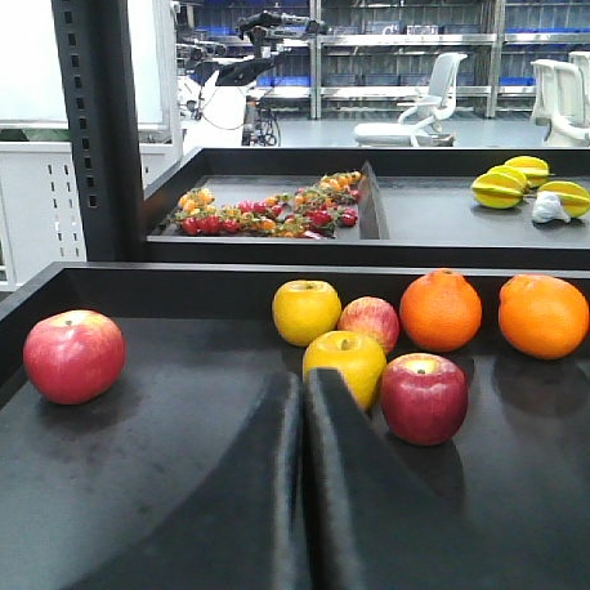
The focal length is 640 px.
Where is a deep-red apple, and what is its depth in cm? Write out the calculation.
Location: (75, 348)
Edges: (61, 313), (89, 398)
Size in pixels = √((89 - 61)² + (398 - 313)²) = 89 px
Real size ≈ 9.0 cm
Distance from the camera = focal length · real size / size in pixels = 640 · 9.0 / 89 = 64.7 cm
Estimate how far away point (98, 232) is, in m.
0.86
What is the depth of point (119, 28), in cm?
78.9
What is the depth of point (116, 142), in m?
0.83
